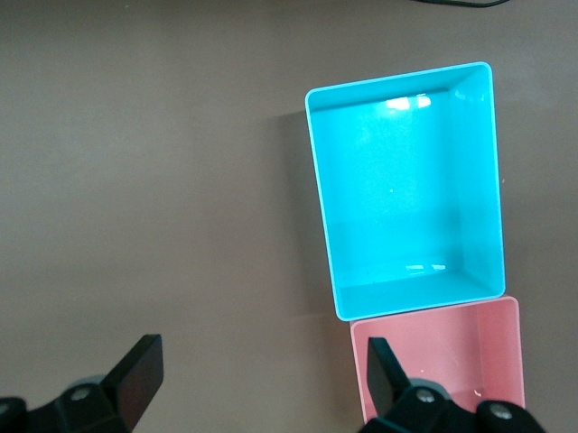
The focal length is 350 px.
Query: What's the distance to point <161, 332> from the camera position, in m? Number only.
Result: 0.602
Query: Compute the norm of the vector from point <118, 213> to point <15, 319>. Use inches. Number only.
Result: 10.6
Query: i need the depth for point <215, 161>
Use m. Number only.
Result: 0.560
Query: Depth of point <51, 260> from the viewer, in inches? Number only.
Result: 23.0
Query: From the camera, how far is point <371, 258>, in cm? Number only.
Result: 58.3
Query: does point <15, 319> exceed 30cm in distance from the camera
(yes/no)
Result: yes
